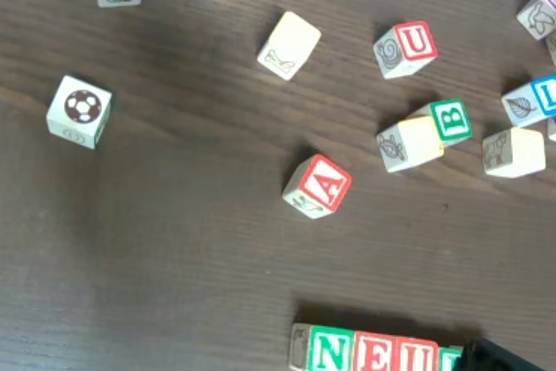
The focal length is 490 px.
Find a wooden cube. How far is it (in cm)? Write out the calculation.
Location: (283, 54)
Edge pixels: (273, 70), (305, 21)
Size in the image = √((305 − 273)² + (70 − 21)²) = 59 px
Physical size ≈ 3.9 cm
Distance from the camera = focal length × physical size / size in the image = 490 × 3.9 / 59 = 32.4 cm
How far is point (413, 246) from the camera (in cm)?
35.8
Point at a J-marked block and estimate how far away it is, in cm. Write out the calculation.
Location: (513, 148)
Edge pixels: (514, 127), (514, 177)
Size in the image = 177 − 127 = 50 px
Physical size ≈ 3.8 cm
Distance from the camera = focal length × physical size / size in the image = 490 × 3.8 / 50 = 37.2 cm
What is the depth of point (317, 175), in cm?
31.7
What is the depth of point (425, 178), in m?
0.37
